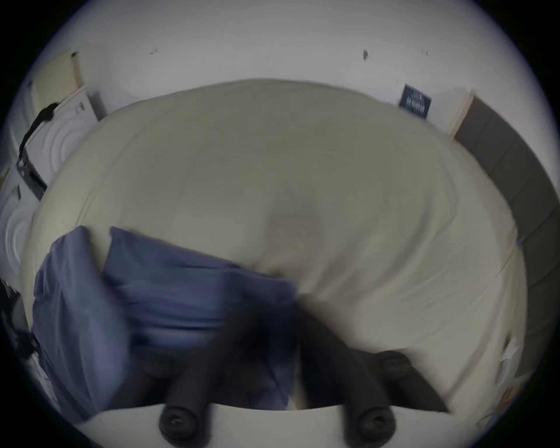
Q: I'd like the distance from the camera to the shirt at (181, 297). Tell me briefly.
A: Depth: 106 mm.
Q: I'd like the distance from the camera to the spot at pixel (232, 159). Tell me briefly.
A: Depth: 194 mm.
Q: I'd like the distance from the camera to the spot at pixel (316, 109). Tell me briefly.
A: Depth: 293 mm.
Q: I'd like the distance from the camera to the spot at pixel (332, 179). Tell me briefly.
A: Depth: 178 mm.
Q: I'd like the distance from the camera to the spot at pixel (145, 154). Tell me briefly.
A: Depth: 215 mm.
